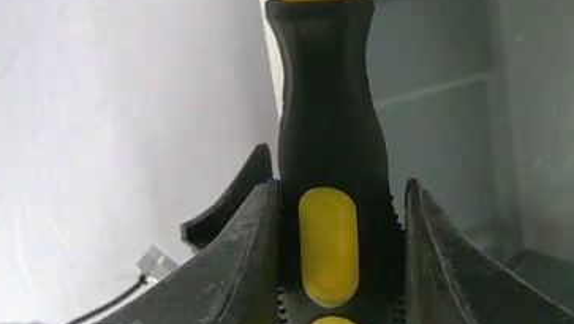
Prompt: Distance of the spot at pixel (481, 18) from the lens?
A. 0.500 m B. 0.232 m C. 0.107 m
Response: A. 0.500 m

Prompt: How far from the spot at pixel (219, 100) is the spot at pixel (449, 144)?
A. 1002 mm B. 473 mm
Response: B. 473 mm

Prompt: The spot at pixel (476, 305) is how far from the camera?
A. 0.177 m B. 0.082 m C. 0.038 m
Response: B. 0.082 m

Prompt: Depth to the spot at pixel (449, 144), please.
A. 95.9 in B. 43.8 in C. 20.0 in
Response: C. 20.0 in

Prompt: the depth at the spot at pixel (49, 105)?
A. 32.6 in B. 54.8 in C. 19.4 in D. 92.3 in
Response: A. 32.6 in

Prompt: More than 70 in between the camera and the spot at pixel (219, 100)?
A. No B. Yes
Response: A. No

